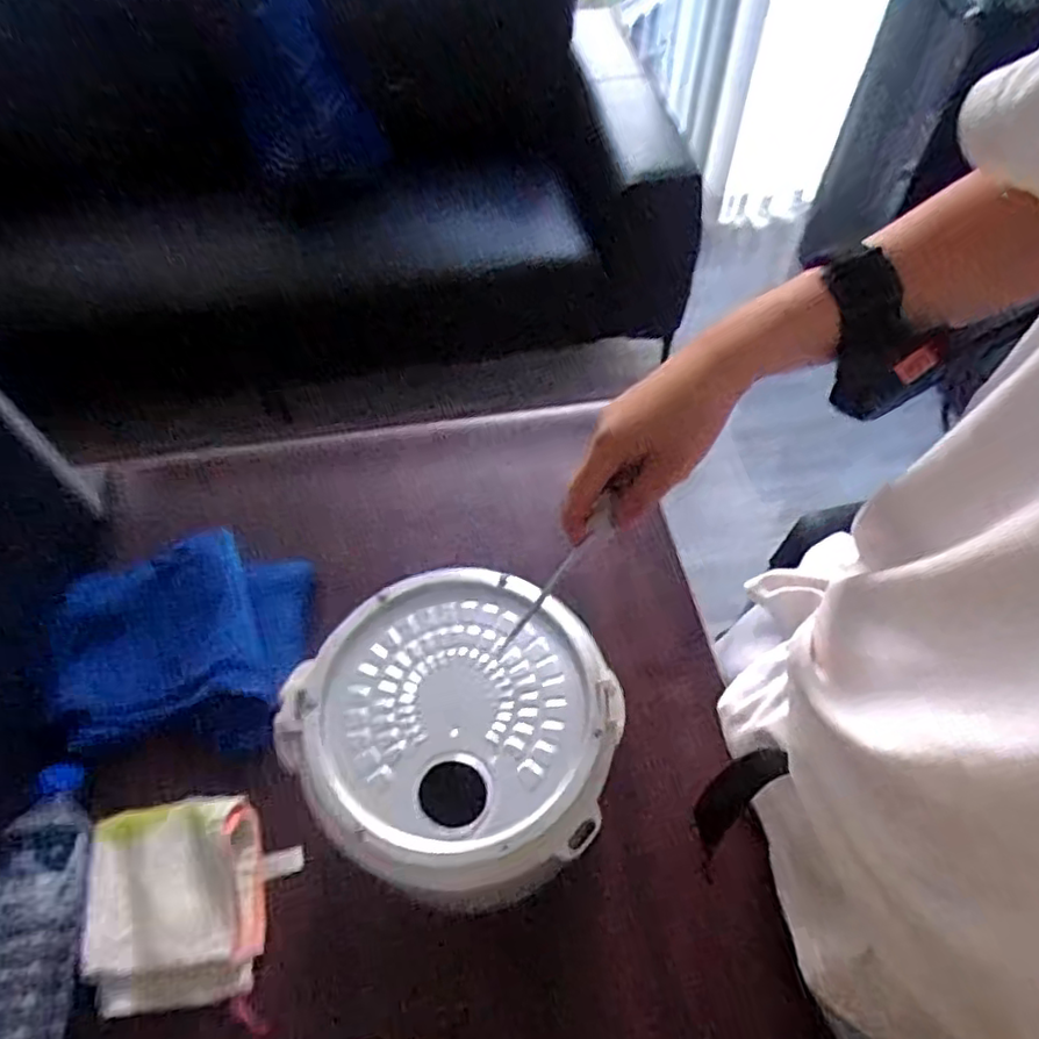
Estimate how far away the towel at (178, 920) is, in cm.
53.9
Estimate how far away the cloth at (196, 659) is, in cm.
65.1
